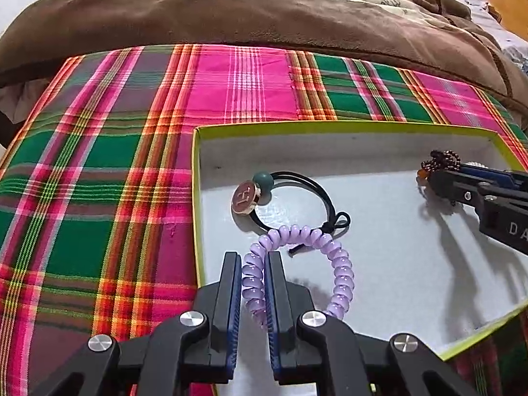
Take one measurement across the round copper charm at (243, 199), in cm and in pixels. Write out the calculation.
Physical size ≈ 2.0 cm
Opposite edges: (237, 213), (253, 182)
Size in pixels = √((253 − 237)² + (213 − 182)²) = 35 px
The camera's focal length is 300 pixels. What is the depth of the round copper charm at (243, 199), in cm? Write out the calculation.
Distance from the camera = focal length × physical size / size in pixels = 300 × 2.0 / 35 = 17.1 cm
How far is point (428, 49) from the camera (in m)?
0.63
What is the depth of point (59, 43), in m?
0.48
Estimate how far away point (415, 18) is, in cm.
78.2
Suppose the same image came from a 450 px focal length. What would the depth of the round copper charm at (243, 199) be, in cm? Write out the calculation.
Distance from the camera = focal length × physical size / size in pixels = 450 × 2.0 / 35 = 25.7 cm
